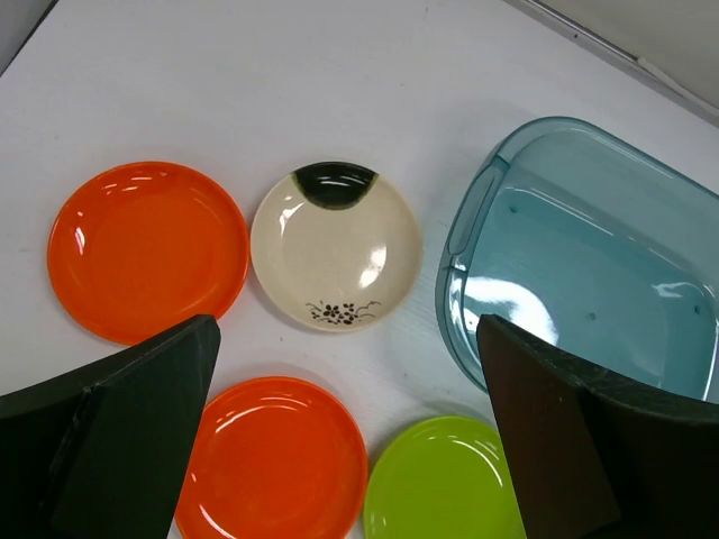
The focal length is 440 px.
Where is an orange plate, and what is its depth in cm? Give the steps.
Position in the image: (148, 247)
Endpoints: (51, 279), (242, 218)
Span in pixels = √((242 − 51)² + (279 − 218)²) = 201 px
True span ≈ 15.0 cm
Distance from the camera = focal length × true span / span in pixels = 440 × 15.0 / 201 = 32.8 cm
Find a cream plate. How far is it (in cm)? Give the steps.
Position in the image: (335, 241)
Endpoints: (276, 186), (396, 306)
Span in pixels = √((396 − 276)² + (306 − 186)²) = 170 px
True span ≈ 14.7 cm
Distance from the camera = focal length × true span / span in pixels = 440 × 14.7 / 170 = 38.0 cm
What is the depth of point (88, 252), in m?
0.347
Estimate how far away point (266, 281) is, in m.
0.365
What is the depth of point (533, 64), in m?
0.477
